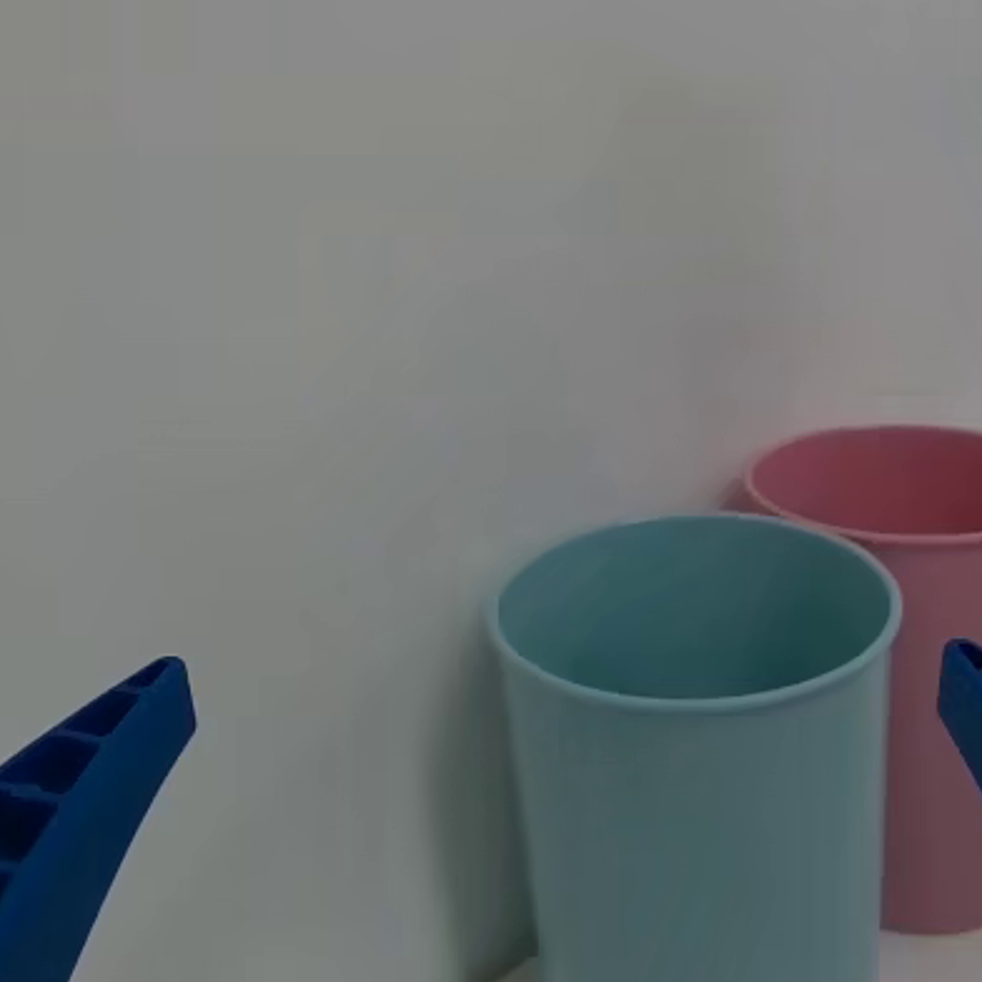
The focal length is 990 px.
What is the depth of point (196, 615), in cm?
36.4
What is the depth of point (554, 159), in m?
0.44
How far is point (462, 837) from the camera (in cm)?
46.5
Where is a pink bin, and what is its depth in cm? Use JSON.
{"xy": [955, 592], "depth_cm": 44.3}
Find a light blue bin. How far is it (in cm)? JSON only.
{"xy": [702, 850], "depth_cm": 34.9}
